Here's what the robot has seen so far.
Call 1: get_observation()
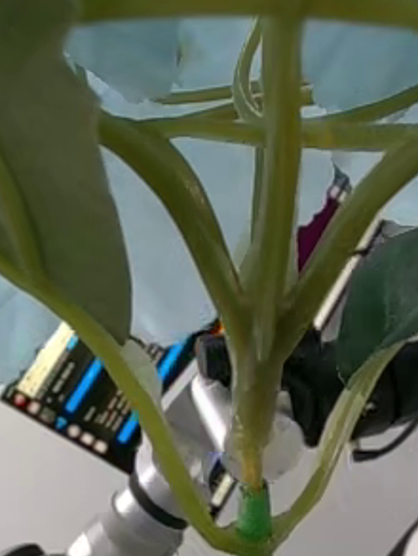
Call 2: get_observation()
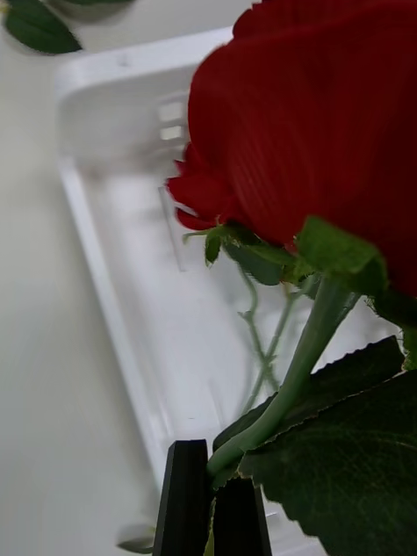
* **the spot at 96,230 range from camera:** 0.9 feet
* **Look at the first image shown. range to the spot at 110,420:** 6.2 feet
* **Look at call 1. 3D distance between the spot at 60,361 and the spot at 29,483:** 2.7 feet
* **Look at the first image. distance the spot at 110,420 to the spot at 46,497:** 2.5 feet
